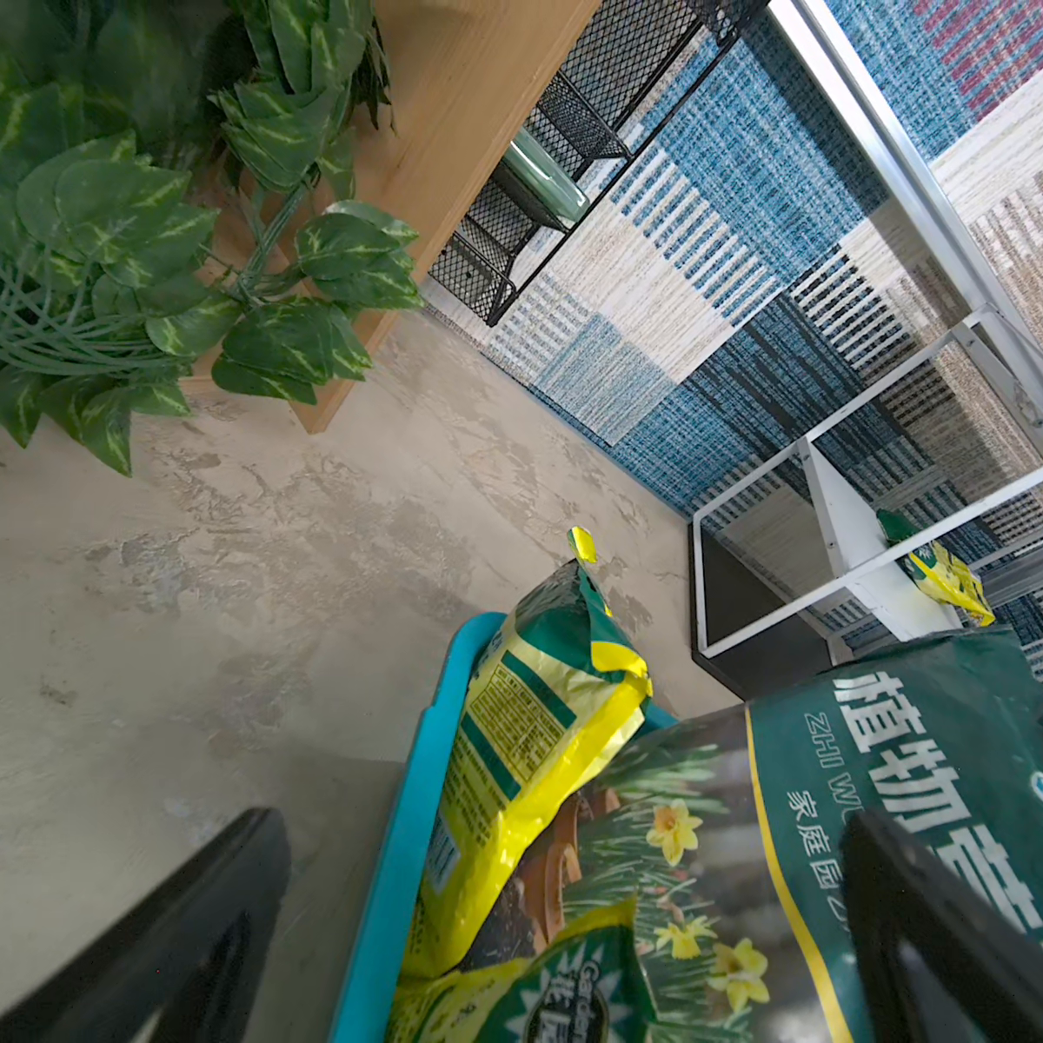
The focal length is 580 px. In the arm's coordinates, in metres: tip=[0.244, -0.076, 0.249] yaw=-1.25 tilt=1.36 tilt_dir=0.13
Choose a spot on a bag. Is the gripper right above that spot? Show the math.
Bag: at (560, 682)
Spot straight below the gripper: (149, 1024)
Error right in the image ≈ 0.065 m
Error up in the image ≈ 0.089 m
Image right, in the arm's axes = (cos(yaw), sin(yaw)) = (cos(-1.25), sin(-1.25)) = (0.315, -0.949)
Image up, in the arm's axes = (-sin(yaw), cos(yaw)) = (0.949, 0.315)
Move = error right × image right + error up × image up = 0.065 × (0.315, -0.949) + 0.089 × (0.949, 0.315) = (0.105, -0.034) m
Goal = tip + move = (0.244, -0.076) + (0.105, -0.034) = (0.349, -0.110) m
Length of the move = √(0.105² + (-0.034)²) = 0.110 m
Lined up (within 0.02 m)? 0.110 ≥ 0.02, so no
